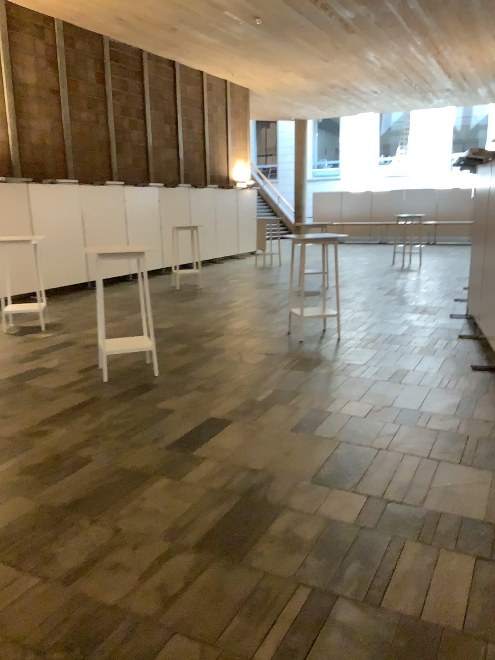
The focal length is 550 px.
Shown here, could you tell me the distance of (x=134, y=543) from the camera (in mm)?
2570

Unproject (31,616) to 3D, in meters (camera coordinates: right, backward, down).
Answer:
(-0.83, -2.13, 1.14)

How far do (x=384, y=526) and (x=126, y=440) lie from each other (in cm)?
179

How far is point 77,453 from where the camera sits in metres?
3.50

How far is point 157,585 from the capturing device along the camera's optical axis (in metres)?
2.30

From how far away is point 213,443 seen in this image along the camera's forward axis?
364 centimetres

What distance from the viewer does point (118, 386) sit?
187 inches

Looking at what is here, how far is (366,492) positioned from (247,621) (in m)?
1.14

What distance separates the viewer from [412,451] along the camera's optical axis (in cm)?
351

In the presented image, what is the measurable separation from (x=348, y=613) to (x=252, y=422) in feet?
6.31

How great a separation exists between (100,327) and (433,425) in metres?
2.93

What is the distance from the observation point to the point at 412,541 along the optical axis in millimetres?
2574

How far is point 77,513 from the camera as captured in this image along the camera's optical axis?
2824 millimetres

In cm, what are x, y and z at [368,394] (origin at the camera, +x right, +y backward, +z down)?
(101, -455, 59)

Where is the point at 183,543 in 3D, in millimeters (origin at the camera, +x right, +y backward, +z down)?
(-295, -2570, 1031)

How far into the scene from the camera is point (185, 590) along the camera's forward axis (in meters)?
2.26

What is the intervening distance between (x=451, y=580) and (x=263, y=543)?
2.70 ft
